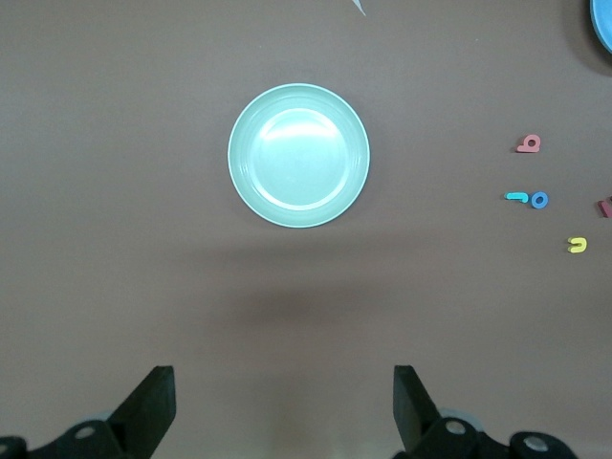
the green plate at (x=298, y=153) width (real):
194 mm
